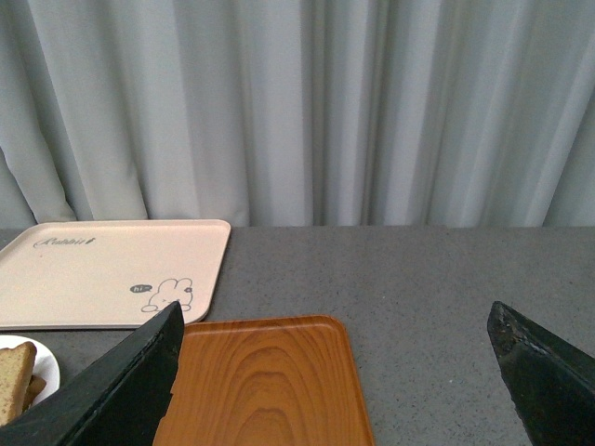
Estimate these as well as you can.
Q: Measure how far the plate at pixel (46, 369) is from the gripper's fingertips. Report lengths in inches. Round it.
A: 17 inches
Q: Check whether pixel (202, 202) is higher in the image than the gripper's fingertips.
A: yes
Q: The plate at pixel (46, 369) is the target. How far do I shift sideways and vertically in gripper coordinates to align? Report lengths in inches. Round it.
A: left: 11 inches, down: 10 inches
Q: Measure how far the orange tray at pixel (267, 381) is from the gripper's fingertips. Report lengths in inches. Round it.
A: 13 inches
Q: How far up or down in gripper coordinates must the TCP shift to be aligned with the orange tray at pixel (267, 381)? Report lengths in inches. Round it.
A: down: 11 inches
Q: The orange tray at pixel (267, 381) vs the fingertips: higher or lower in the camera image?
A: lower
